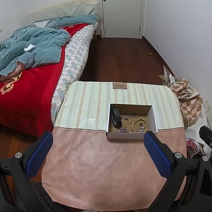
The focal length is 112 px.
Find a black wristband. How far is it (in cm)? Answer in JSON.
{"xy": [116, 118], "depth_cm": 41.7}
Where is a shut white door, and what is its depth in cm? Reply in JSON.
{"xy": [122, 7], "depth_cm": 162.8}
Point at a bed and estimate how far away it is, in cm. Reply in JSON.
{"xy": [24, 85], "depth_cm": 56.2}
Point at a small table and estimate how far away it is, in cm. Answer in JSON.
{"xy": [97, 166], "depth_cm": 34.7}
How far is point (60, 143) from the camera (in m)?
0.408
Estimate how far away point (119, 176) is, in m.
0.316
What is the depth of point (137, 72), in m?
1.377
